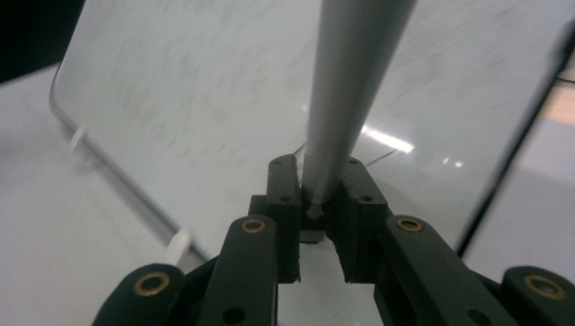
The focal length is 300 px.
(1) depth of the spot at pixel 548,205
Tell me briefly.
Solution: Somewhere near 7.4 inches.
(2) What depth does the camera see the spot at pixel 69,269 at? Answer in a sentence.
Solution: The depth is 7.7 inches.
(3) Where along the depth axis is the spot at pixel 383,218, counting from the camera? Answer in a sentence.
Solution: The depth is 3.0 inches.
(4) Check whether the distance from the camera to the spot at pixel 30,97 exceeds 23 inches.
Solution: No.
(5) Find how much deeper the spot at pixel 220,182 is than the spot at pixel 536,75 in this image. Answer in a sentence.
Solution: The spot at pixel 220,182 sits 2.6 inches further back.
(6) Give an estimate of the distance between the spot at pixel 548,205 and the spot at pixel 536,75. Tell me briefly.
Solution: 5.5 inches or so.
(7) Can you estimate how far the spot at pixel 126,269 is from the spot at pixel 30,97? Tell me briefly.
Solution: Roughly 14.0 inches in a straight line.
